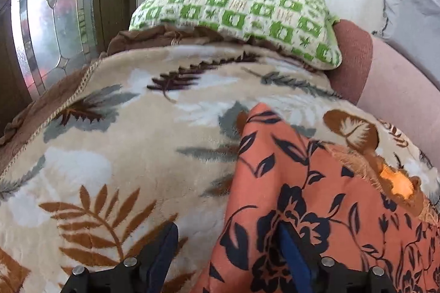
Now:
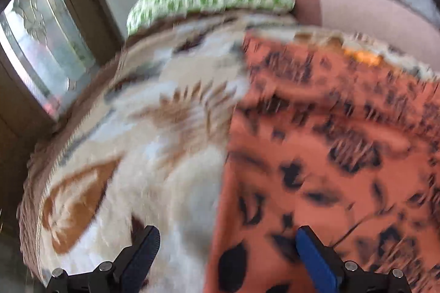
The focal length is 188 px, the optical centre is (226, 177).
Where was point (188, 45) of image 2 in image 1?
[176, 77]
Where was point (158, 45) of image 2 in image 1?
[141, 62]
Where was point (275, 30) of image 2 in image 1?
[301, 98]
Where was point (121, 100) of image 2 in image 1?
[51, 153]
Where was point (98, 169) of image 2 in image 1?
[10, 263]
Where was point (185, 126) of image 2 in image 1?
hidden
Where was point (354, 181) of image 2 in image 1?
out of view
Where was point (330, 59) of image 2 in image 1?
[362, 201]
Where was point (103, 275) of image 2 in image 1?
on the gripper
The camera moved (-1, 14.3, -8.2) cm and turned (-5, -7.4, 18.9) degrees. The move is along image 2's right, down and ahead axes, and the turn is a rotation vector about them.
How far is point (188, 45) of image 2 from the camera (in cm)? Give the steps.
Match in image 1: (176, 77)
Lens distortion: too large to triangulate
Depth by eye ~ 32.5 cm
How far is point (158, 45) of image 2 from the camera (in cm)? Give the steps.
Match in image 1: (141, 62)
Lens distortion: too large to triangulate
Depth by eye ~ 32.4 cm
